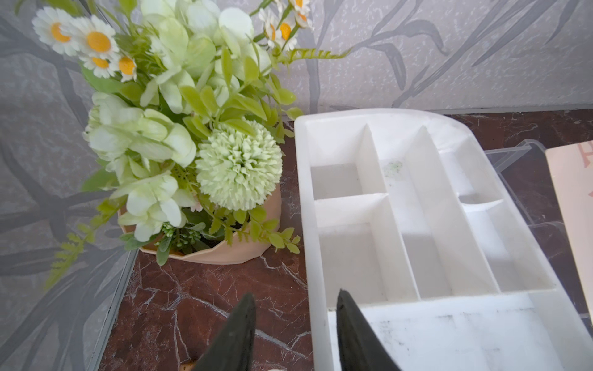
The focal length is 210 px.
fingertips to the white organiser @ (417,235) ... 13.5 cm
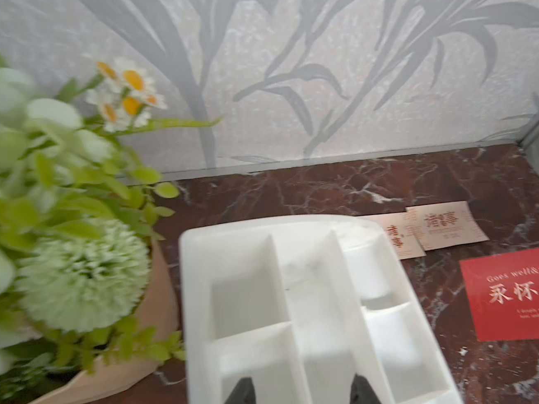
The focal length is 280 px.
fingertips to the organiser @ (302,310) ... 13.4 cm
